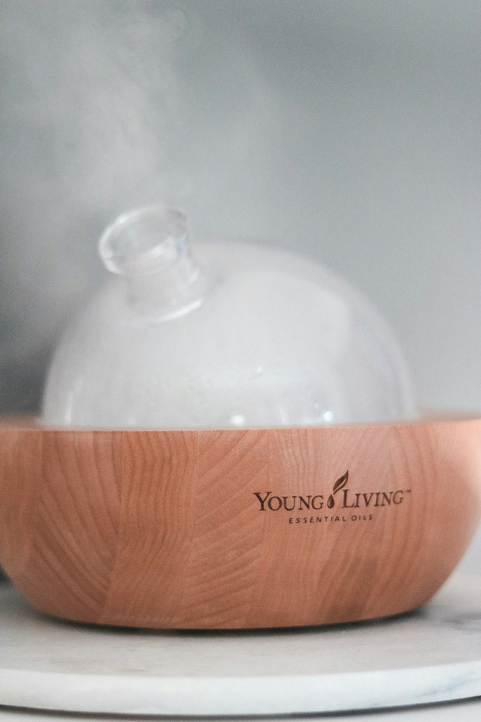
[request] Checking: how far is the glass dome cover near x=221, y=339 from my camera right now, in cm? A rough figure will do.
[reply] Approximately 42 cm.
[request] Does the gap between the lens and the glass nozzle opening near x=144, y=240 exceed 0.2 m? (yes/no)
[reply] Yes.
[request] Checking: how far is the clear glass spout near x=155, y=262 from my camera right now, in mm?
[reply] Approximately 437 mm.
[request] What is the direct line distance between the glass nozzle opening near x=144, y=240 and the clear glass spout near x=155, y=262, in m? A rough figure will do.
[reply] Approximately 0.04 m.
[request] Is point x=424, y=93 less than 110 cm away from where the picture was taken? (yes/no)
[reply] Yes.
